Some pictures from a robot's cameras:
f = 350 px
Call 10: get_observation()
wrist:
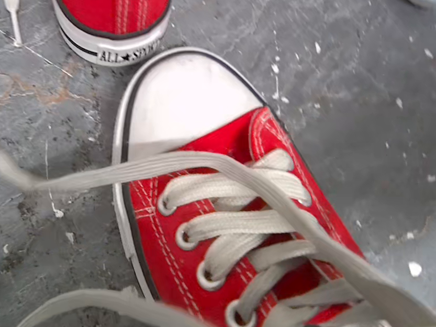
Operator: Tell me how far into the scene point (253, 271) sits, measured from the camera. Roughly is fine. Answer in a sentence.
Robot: It's 0.13 meters away.
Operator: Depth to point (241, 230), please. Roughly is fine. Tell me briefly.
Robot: 0.13 meters, roughly.
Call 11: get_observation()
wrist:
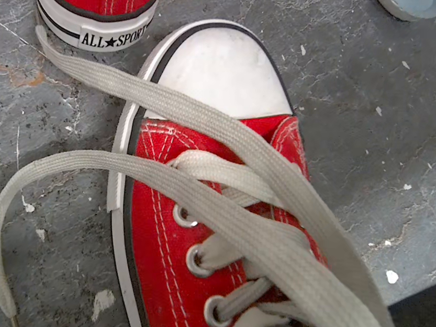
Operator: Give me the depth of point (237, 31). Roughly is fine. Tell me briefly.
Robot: Approximately 0.18 meters.
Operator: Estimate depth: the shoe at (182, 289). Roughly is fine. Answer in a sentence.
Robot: The shoe at (182, 289) sits about 0.12 meters away.
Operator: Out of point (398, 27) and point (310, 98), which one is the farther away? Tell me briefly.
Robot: Point (398, 27).
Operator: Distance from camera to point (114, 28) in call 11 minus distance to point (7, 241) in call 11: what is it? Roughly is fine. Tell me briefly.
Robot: Roughly 0.03 meters.
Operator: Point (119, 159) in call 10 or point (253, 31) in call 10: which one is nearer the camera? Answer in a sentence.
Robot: The nearer one is point (119, 159) in call 10.
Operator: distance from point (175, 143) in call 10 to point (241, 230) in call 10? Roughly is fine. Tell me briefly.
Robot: 0.05 meters or so.
